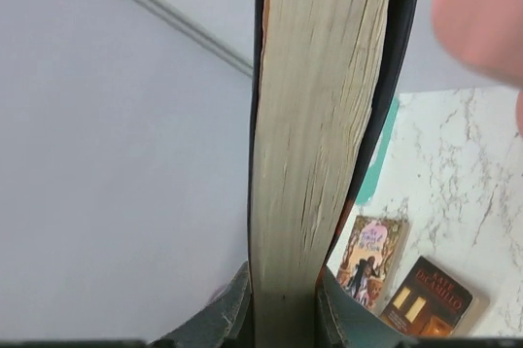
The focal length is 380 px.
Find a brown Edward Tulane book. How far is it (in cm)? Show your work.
Location: (431, 305)
Opposite edges: (399, 286), (467, 332)
Span in pixels = sqrt((467 - 399)**2 + (332 - 286)**2) = 82 px
Real span ~ 12.9 cm
Depth = focal length * real span / span in pixels = 380 * 12.9 / 82 = 59.8 cm
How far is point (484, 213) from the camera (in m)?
0.58
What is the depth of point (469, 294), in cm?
52.5
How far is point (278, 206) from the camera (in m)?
0.10
